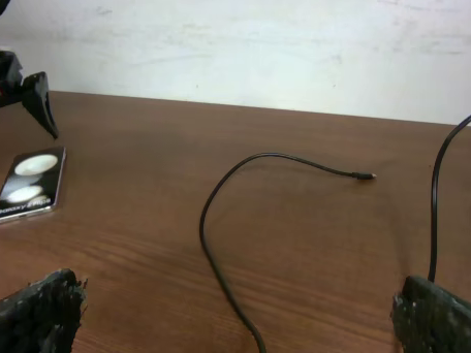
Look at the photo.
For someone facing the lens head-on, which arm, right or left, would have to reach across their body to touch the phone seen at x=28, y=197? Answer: left
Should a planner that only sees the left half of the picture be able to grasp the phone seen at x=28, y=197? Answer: yes
